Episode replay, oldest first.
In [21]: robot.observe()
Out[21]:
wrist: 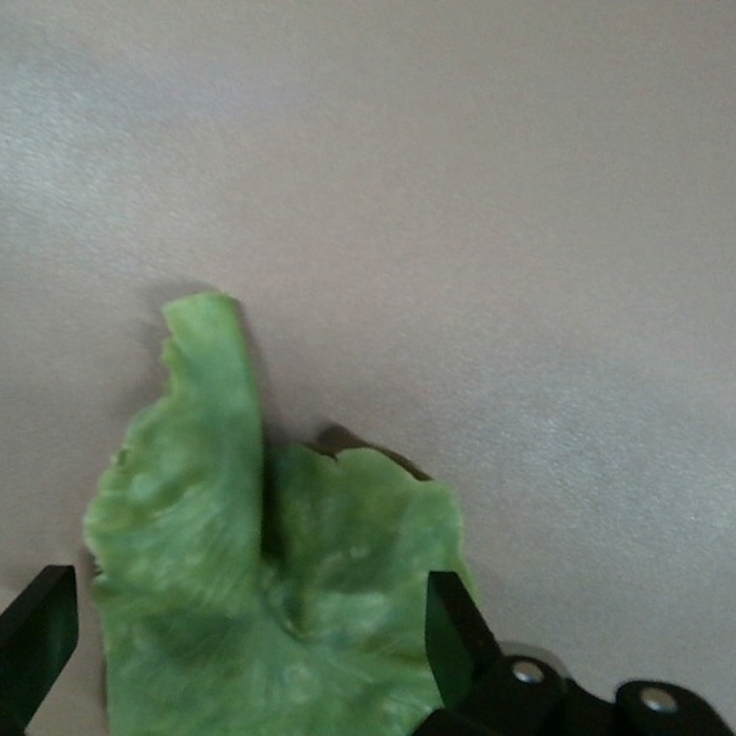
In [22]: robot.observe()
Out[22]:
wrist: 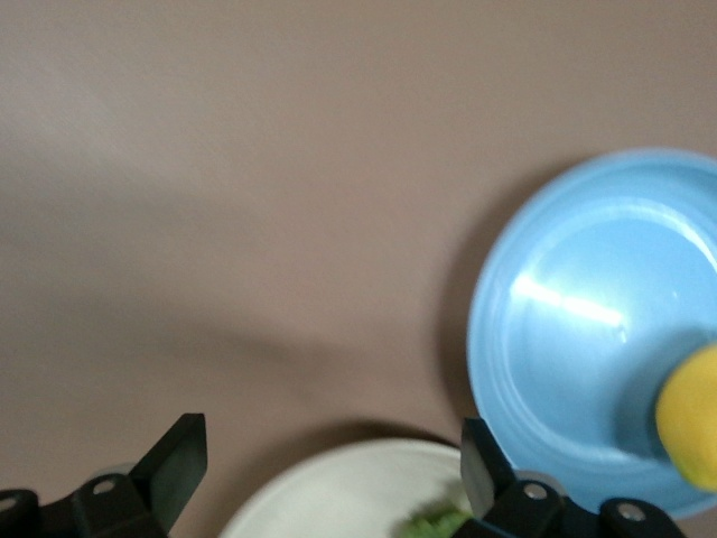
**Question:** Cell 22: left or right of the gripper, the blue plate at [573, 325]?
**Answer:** right

